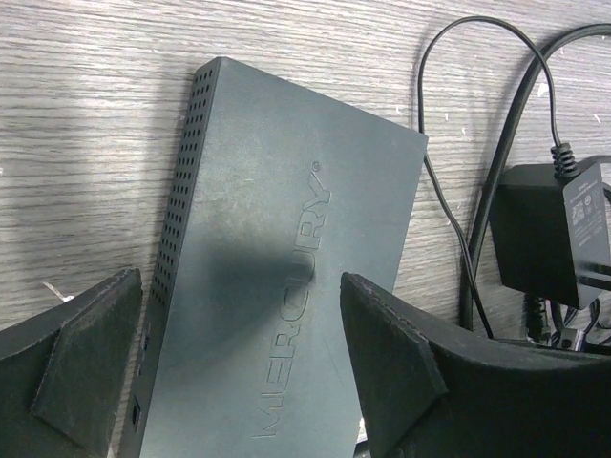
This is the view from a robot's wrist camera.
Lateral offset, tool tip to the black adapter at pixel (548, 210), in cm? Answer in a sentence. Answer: Compared with the fingertips, the black adapter at pixel (548, 210) sits off to the side by 15.4 cm to the right.
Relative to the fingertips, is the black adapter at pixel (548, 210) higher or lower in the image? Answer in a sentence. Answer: The black adapter at pixel (548, 210) is higher in the image.
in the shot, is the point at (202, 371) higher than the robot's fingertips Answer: No.
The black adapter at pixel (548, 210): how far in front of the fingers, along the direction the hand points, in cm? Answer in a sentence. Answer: The axial distance from the jaws to the black adapter at pixel (548, 210) is 5.7 cm.
